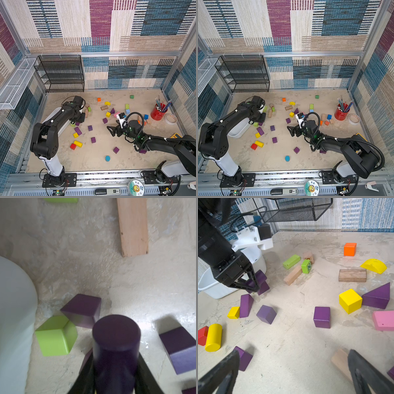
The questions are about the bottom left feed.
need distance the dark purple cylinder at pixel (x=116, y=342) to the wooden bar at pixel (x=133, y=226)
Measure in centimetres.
around 8.7 centimetres
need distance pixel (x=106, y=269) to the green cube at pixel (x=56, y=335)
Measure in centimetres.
around 8.1 centimetres
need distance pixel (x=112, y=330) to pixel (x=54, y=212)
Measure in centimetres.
around 11.9 centimetres
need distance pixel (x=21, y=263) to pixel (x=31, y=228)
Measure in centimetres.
around 3.8 centimetres
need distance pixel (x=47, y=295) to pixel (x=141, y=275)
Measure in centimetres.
around 11.3 centimetres
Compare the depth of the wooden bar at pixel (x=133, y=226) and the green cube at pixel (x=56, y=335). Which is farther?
the green cube
